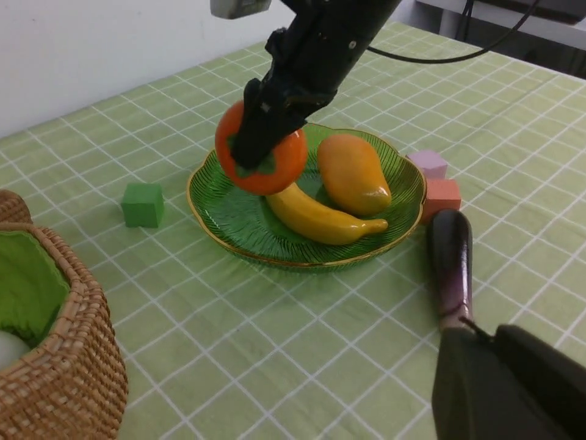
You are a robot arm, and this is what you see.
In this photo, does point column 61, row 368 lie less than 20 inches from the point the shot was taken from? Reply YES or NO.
YES
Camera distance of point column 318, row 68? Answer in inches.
16.6 inches
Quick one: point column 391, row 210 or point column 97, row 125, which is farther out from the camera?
point column 97, row 125
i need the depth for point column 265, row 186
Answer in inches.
19.9 inches
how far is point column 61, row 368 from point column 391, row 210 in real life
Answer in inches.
13.9 inches
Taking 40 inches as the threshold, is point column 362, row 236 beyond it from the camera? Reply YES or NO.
NO
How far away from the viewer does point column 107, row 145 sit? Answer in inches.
26.2 inches
